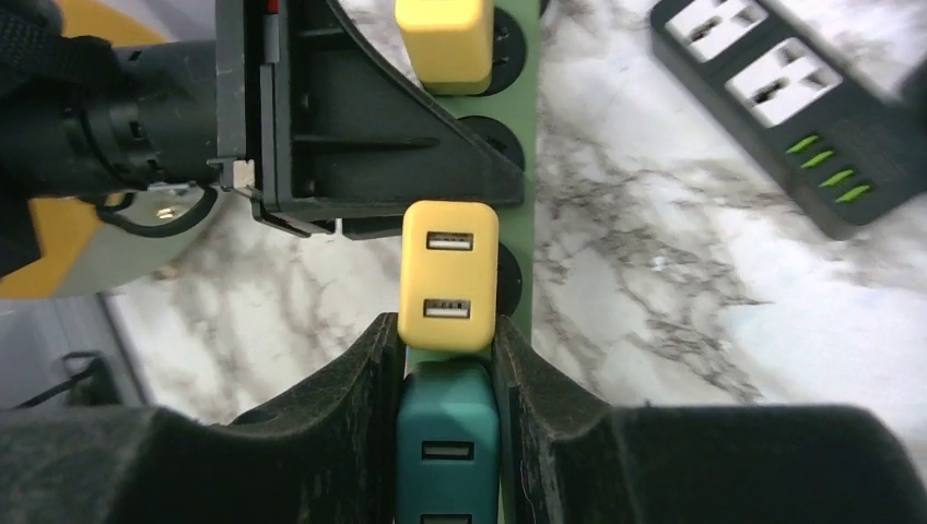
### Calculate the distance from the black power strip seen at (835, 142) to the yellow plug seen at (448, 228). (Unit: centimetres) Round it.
20

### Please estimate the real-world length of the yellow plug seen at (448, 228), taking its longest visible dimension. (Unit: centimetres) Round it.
4

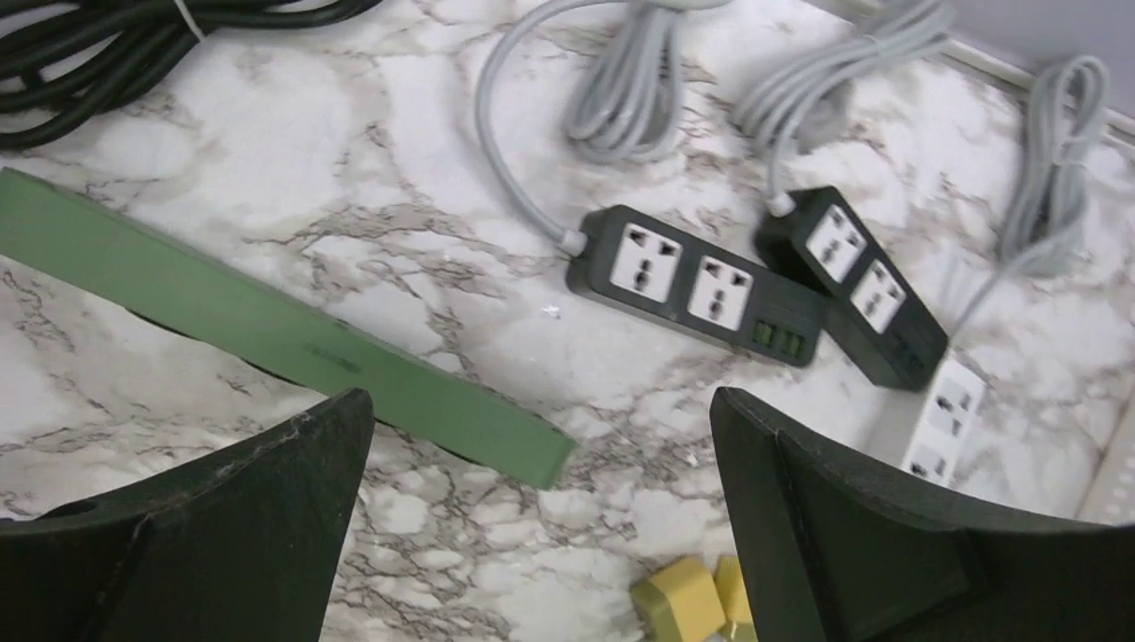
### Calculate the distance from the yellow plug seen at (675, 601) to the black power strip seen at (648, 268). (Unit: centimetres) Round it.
19

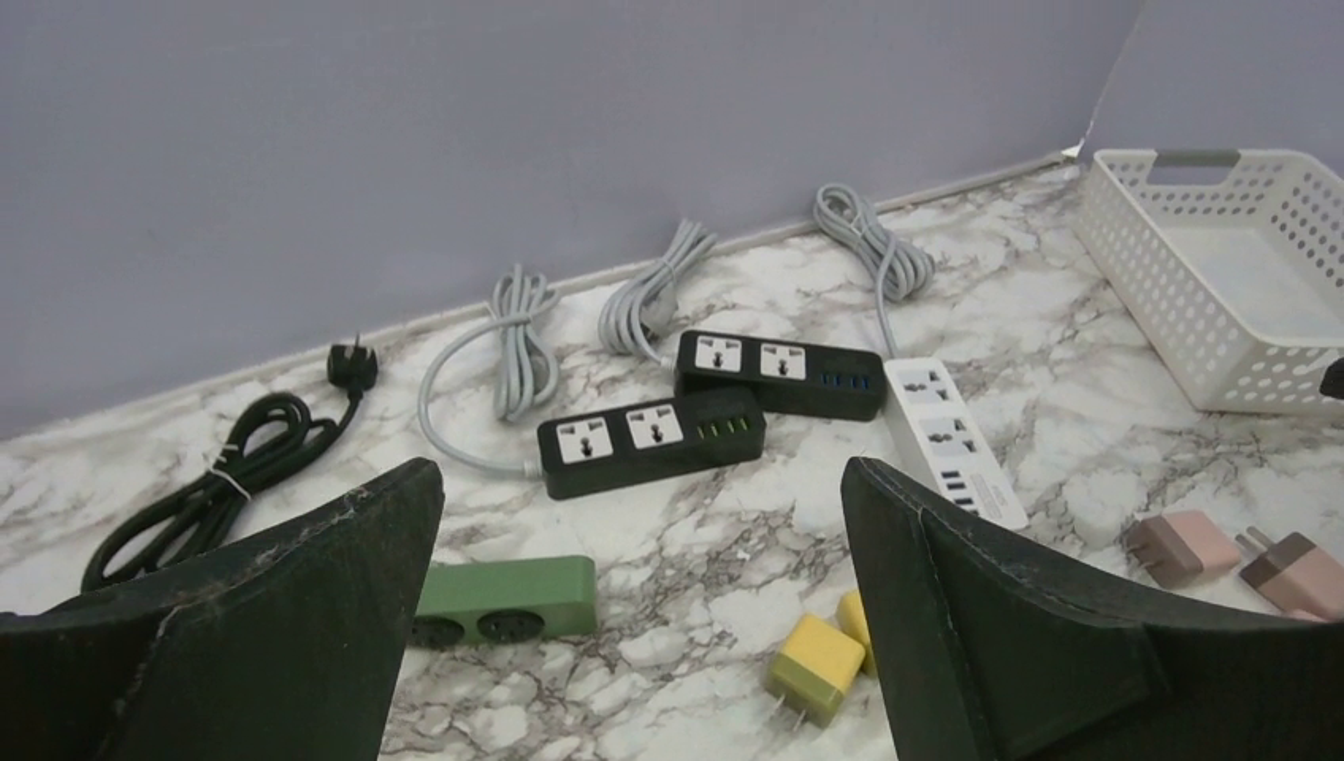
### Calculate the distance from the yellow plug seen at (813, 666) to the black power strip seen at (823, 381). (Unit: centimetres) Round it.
22

